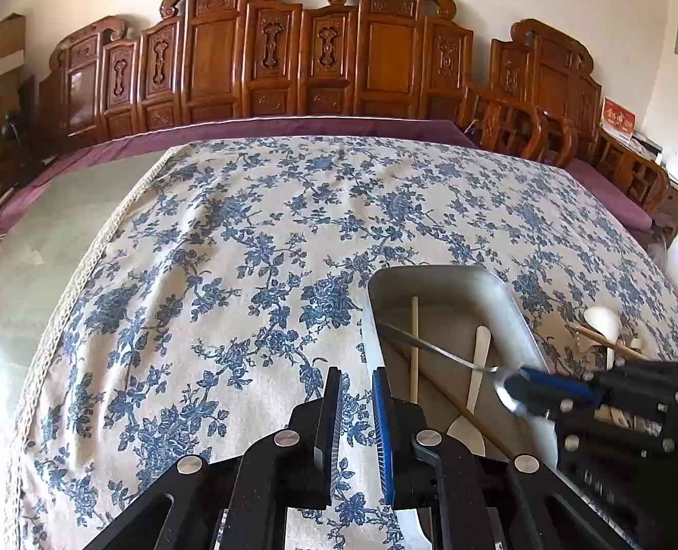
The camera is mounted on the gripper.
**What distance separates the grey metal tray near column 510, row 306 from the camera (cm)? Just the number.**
23.3

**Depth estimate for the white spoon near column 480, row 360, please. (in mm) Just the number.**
241

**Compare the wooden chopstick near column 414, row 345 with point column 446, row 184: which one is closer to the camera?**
wooden chopstick near column 414, row 345

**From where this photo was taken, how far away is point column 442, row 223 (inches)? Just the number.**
15.7

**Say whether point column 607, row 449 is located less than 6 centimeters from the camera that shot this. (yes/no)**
No

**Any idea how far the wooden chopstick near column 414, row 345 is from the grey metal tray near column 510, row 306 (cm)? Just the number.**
8.8

